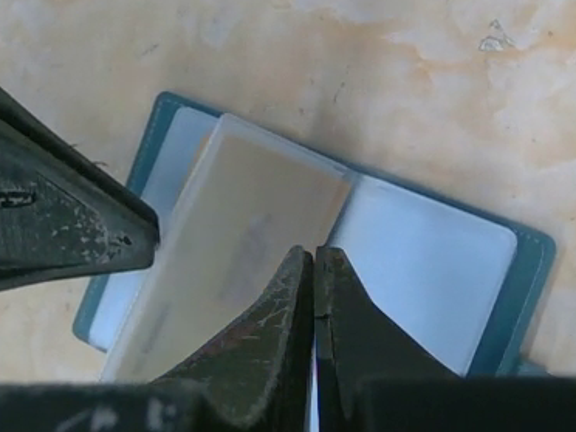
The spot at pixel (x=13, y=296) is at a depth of 12 in.
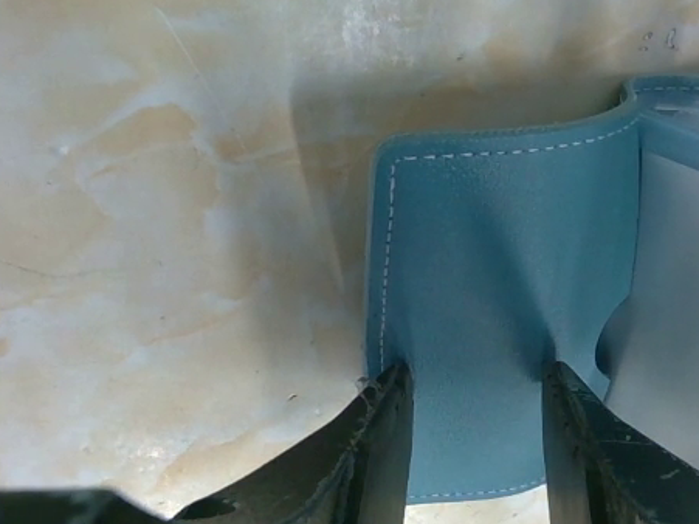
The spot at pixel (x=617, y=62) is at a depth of 5 in.
